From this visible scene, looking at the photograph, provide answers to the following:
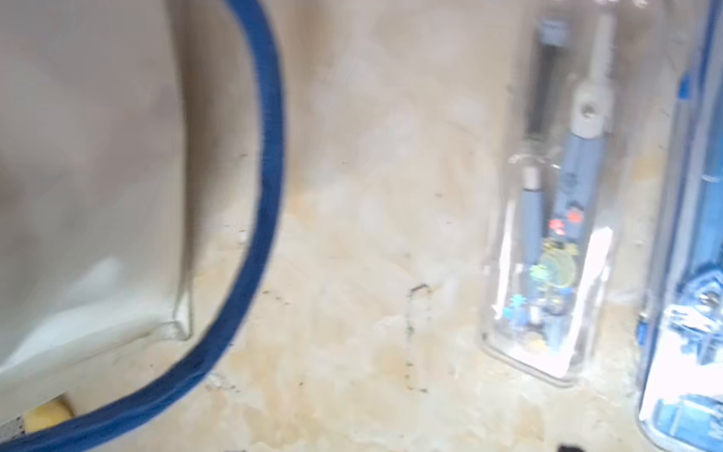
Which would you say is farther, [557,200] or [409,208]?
[409,208]

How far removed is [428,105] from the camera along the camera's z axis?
8.84 inches

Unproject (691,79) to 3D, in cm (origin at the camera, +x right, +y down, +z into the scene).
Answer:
(10.9, -4.5, 16.4)

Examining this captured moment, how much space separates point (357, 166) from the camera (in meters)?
0.256

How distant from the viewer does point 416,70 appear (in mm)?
224

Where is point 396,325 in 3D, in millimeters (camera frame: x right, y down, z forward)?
(18, 46, 266)

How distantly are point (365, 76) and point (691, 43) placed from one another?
0.431 feet

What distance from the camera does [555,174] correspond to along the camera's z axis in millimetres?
200

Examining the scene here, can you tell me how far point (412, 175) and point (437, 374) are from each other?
9.3 cm

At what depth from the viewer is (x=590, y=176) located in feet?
0.630

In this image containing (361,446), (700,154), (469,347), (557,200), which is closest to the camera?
(700,154)

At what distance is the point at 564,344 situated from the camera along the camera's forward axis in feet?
0.704

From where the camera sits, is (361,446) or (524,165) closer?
(524,165)

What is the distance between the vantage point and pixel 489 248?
0.736 ft

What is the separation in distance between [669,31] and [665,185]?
0.048 m

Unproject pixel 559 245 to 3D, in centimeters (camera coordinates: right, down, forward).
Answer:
(8.0, 0.7, 20.6)

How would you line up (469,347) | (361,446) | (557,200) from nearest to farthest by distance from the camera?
(557,200) → (469,347) → (361,446)

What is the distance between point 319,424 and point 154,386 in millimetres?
148

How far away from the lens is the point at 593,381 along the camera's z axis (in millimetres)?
212

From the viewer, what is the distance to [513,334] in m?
0.227

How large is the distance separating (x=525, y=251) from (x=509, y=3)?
92 mm

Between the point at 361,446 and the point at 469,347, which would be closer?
the point at 469,347
